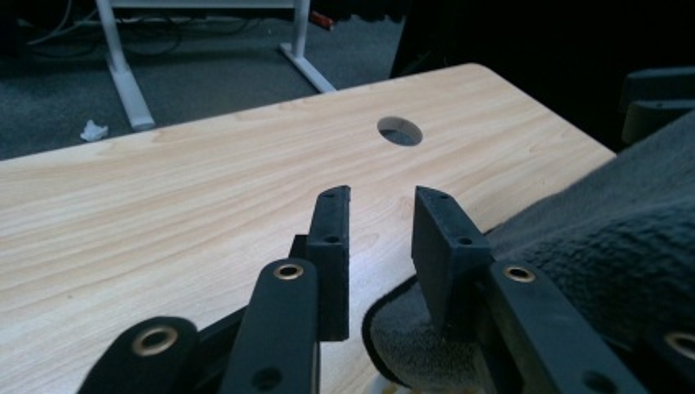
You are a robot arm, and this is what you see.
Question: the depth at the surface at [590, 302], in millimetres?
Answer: Maybe 73 millimetres.

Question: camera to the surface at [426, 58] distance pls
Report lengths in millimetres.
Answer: Estimated at 1271 millimetres.

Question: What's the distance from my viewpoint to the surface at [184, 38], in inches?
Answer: Estimated at 63 inches.

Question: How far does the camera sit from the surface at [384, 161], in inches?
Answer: Around 13 inches.

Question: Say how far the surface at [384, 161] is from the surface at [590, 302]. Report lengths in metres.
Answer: approx 0.27 metres

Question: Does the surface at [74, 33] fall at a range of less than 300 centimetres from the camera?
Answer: yes

